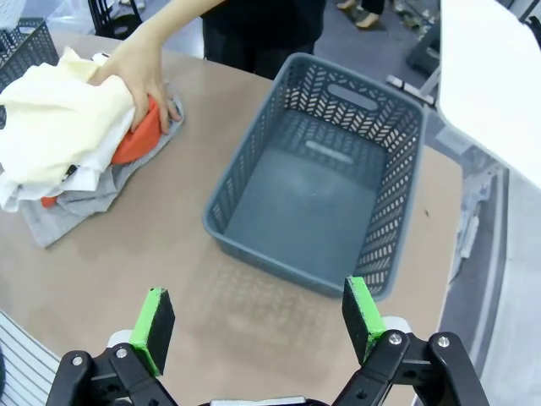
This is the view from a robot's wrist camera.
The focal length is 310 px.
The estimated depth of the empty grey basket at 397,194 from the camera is 392 mm.
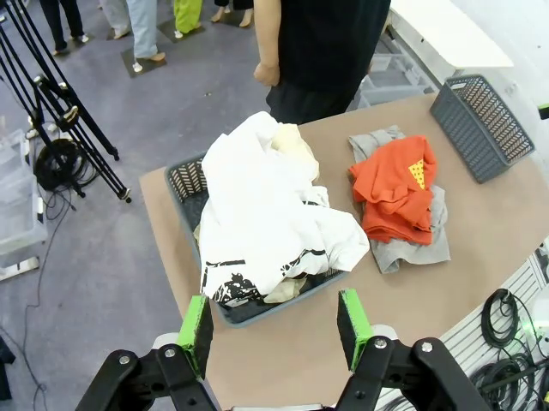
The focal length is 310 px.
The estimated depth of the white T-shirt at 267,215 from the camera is 463 mm.
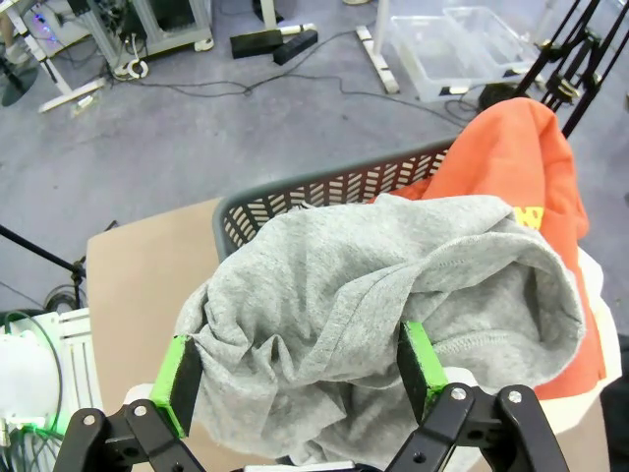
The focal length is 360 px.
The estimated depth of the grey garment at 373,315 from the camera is 132 mm.
